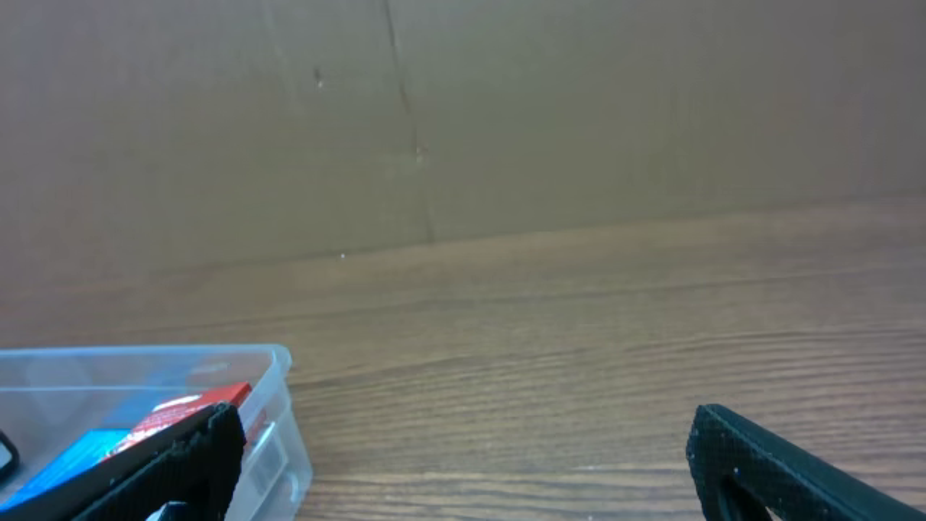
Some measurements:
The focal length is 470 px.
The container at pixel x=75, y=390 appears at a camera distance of 34.2 centimetres.
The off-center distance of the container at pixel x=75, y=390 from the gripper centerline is 28.3 centimetres left.
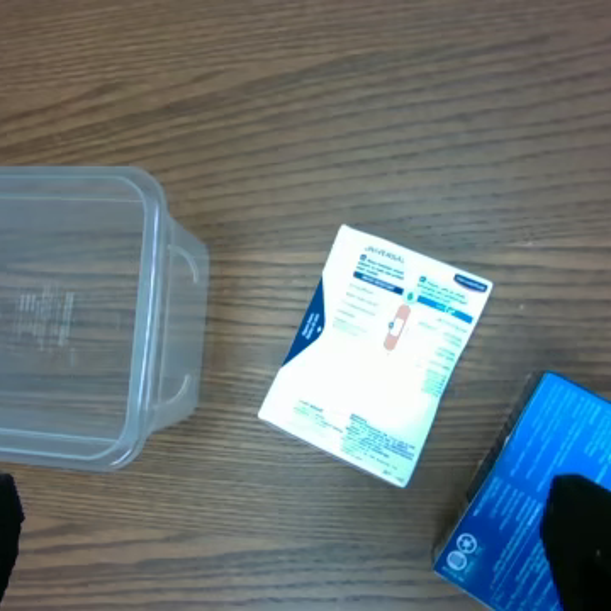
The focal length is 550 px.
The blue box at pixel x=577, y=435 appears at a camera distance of 25.3 centimetres.
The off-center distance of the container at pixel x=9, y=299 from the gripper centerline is 17.7 centimetres left.
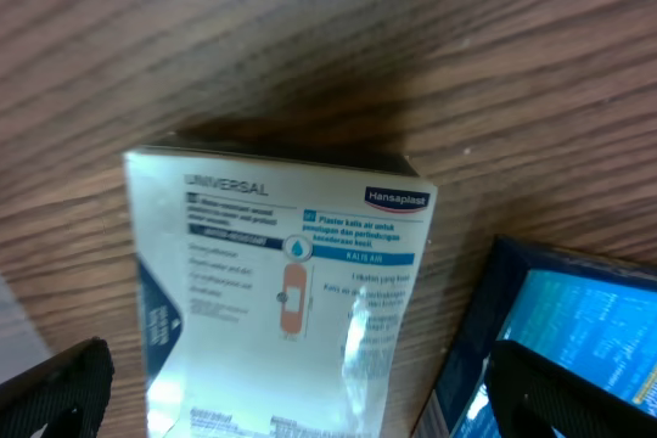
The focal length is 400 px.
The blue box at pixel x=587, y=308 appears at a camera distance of 12.3 centimetres.
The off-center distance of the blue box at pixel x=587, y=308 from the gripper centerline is 9.2 centimetres right.
